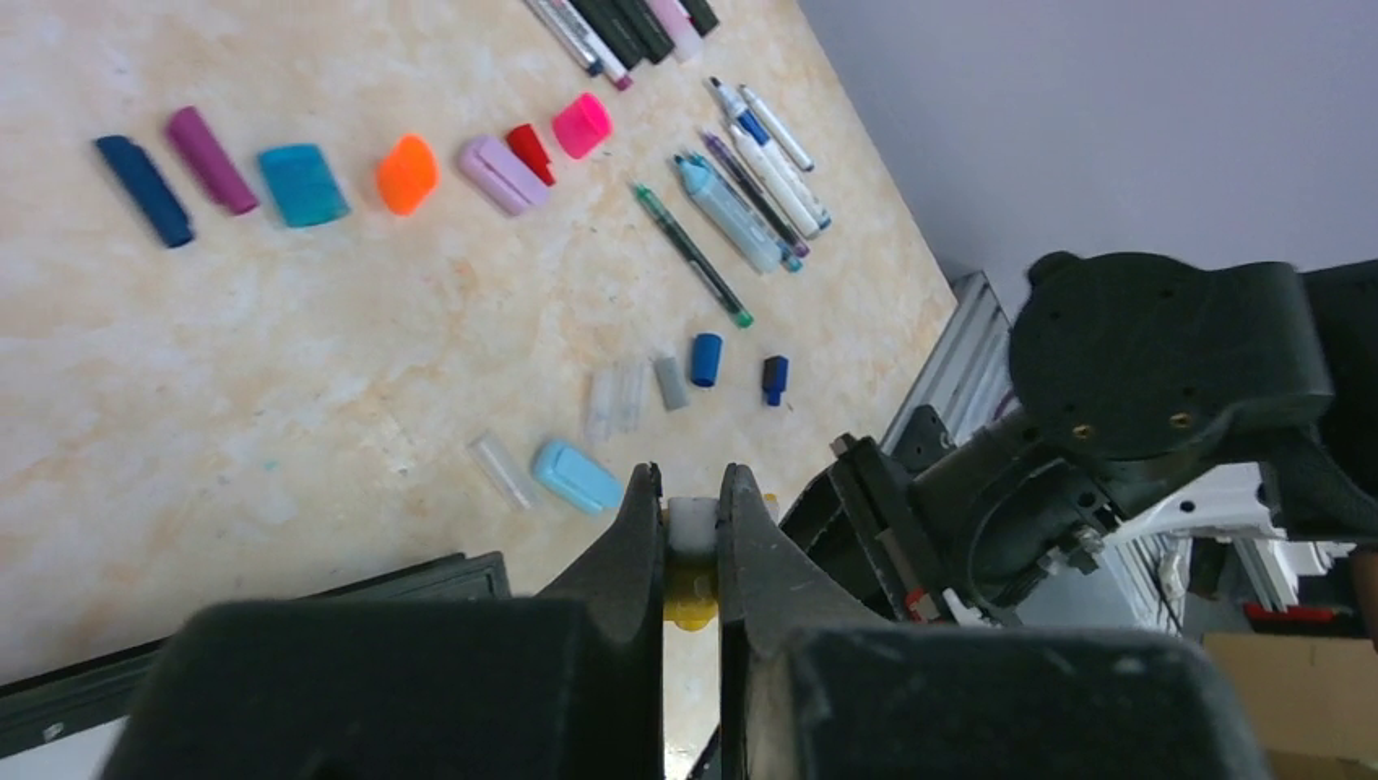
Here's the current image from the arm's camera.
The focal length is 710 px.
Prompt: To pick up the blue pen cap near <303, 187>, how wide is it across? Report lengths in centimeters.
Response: Approx. 2.5 centimeters

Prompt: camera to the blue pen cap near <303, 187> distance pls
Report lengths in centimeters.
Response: Approx. 29.2 centimeters

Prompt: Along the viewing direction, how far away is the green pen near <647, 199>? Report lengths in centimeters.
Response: Approx. 43.2 centimeters

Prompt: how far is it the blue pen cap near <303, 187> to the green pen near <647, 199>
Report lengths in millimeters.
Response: Approx. 197 millimeters

